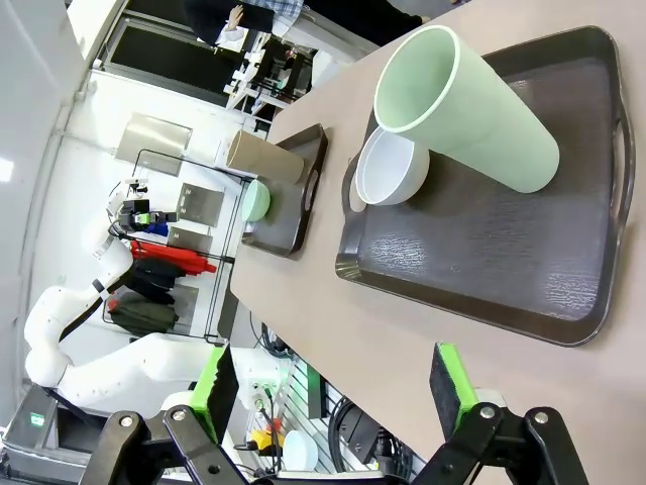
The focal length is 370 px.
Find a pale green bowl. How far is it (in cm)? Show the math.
Pixel: (256, 202)
Endpoints: (251, 221), (262, 184)
Span in pixels = √((262 − 251)² + (221 − 184)²) = 39 px
Real span ≈ 10.1 cm
Depth = focal length × real span ÷ span in pixels = 370 × 10.1 ÷ 39 = 95.8 cm
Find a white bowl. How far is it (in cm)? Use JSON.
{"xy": [394, 164], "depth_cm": 47.7}
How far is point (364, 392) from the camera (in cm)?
45.6
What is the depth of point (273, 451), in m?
0.849
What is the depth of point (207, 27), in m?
1.813
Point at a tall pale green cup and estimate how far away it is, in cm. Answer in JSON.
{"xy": [454, 81], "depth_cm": 19.2}
